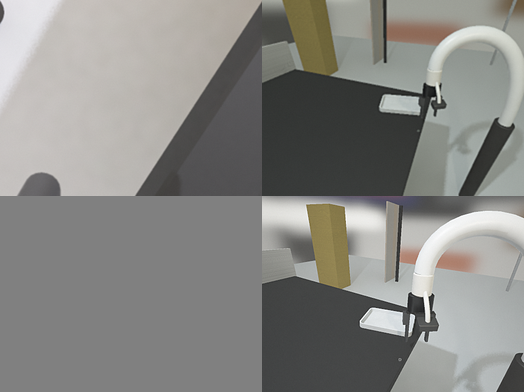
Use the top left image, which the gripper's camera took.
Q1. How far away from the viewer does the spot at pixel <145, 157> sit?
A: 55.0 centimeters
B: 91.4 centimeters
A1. B

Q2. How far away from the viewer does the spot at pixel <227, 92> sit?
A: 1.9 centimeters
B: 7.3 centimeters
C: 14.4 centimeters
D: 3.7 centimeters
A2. C

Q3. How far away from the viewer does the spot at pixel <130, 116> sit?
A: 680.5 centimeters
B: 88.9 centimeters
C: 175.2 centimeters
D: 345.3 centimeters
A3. B

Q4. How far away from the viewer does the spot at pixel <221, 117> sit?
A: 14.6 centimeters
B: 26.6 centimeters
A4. A

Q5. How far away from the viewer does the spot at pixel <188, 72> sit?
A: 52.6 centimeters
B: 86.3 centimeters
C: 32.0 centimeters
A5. B

